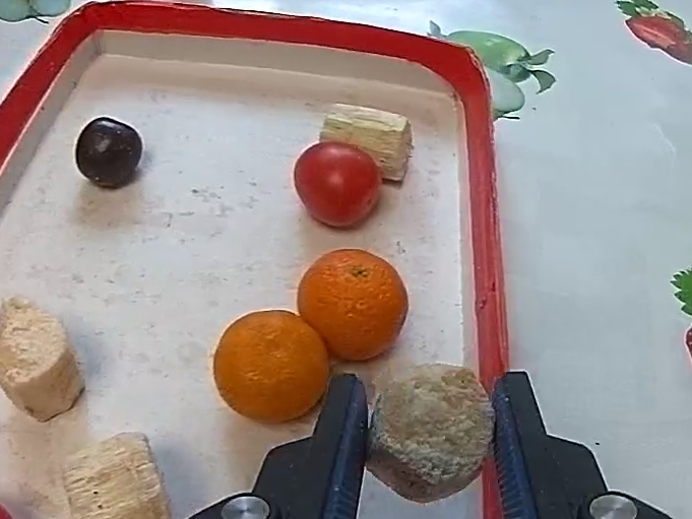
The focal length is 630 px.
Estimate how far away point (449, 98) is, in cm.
29.9
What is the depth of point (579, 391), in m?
0.219
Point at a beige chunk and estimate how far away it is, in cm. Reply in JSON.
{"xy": [30, 354], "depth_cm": 15.4}
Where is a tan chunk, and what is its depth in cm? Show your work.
Location: (381, 134)
Opposite edges: (321, 127), (409, 151)
Apparent span = sqrt((409 - 321)^2 + (151 - 127)^2) = 91 px
True span ≈ 3.7 cm
Distance from the camera = focal length * true span / apparent span = 630 * 3.7 / 91 = 25.6 cm
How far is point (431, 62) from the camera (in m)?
0.294
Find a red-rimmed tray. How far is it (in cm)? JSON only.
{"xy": [335, 61], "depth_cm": 29.1}
